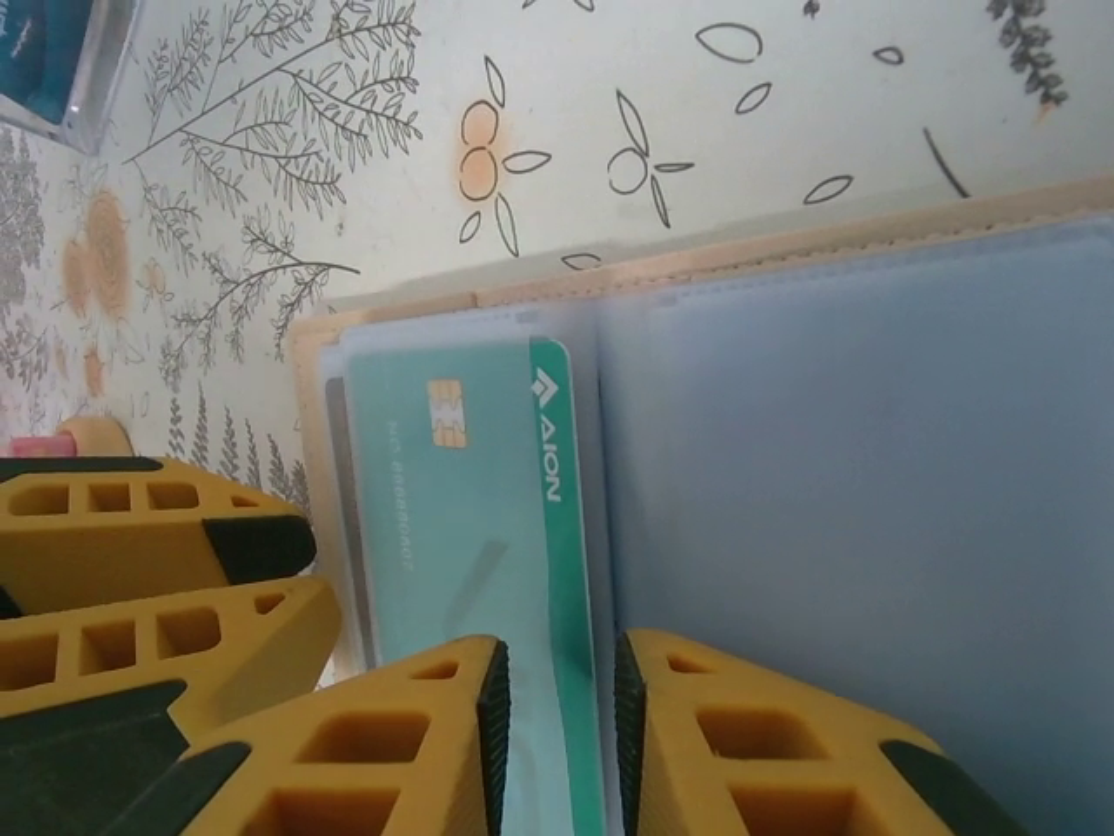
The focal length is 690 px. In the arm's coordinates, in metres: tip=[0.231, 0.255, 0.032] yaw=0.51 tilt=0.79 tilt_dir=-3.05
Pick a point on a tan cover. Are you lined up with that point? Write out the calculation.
Tan cover: at (972, 218)
Where the gripper would land if it went straight down: (600, 645)
Error right in the image ≈ 0.040 m
Error up in the image ≈ 0.058 m
Image right, in the arm's axes = (cos(yaw), sin(yaw)) = (cos(0.51), sin(0.51)) = (0.873, 0.488)
Image up, in the arm's axes = (-sin(yaw), cos(yaw)) = (-0.488, 0.873)
Move = error right × image right + error up × image up = 0.040 × (0.873, 0.488) + 0.058 × (-0.488, 0.873) = (0.007, 0.070) m
New position = tip + move = (0.231, 0.255) + (0.007, 0.070) = (0.238, 0.325) m
Length of the move = √(0.007² + 0.070²) = 0.070 m
Lined up (within 0.02 m)? 0.070 ≥ 0.02, so no
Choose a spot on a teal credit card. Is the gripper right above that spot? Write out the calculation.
Teal credit card: at (462, 427)
Where the gripper would land if it went straight down: (600, 645)
Error right in the image ≈ -0.025 m
Error up in the image ≈ 0.030 m
Image right, in the arm's axes = (cos(yaw), sin(yaw)) = (cos(0.51), sin(0.51)) = (0.873, 0.488)
Image up, in the arm's axes = (-sin(yaw), cos(yaw)) = (-0.488, 0.873)
Move = error right × image right + error up × image up = -0.025 × (0.873, 0.488) + 0.030 × (-0.488, 0.873) = (-0.036, 0.014) m
New position = tip + move = (0.231, 0.255) + (-0.036, 0.014) = (0.195, 0.269) m
Length of the move = √((-0.036)² + 0.014²) = 0.039 m
Lined up (within 0.02 m)? 0.039 ≥ 0.02, so no
